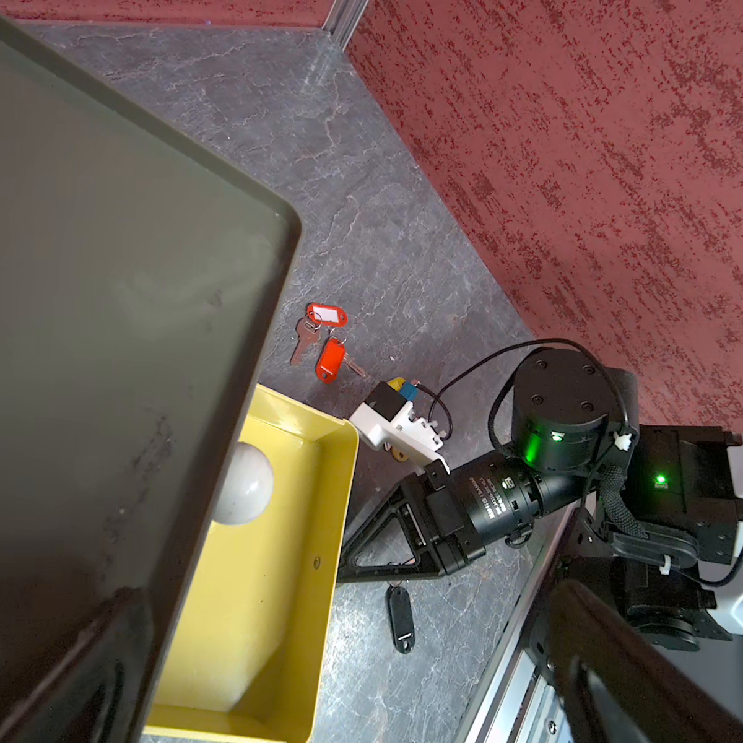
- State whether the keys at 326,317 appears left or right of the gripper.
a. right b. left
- b
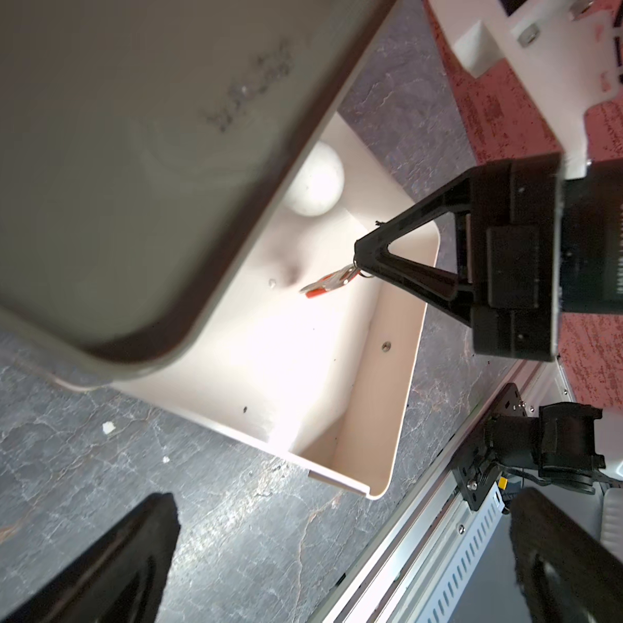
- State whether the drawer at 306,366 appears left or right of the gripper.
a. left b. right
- a
